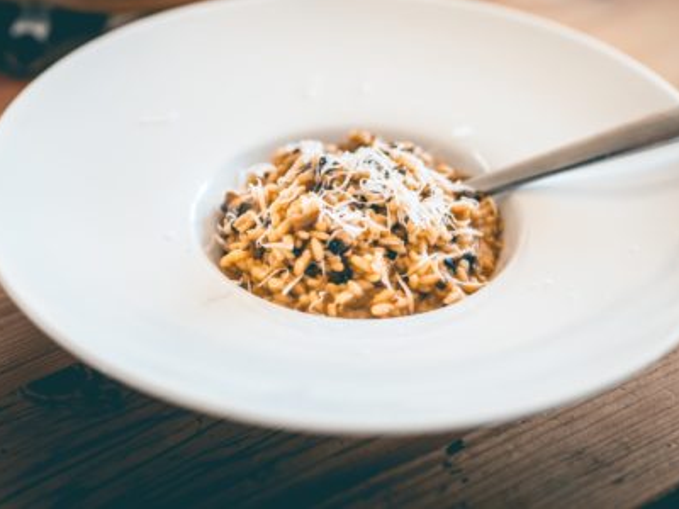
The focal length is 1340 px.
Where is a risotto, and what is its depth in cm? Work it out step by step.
Pixel: (357, 229)
Opposite edges: (218, 226), (499, 236)
Size in the image = √((499 − 218)² + (236 − 226)²) = 281 px
Actual size ≈ 10.8 cm
Depth = focal length × actual size / size in the image = 1340 × 10.8 / 281 = 51.5 cm
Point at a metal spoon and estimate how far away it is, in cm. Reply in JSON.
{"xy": [627, 138], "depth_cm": 51.1}
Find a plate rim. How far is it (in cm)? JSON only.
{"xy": [352, 426], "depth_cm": 40.2}
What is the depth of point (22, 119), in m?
0.518
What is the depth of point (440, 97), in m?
0.587
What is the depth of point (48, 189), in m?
0.497
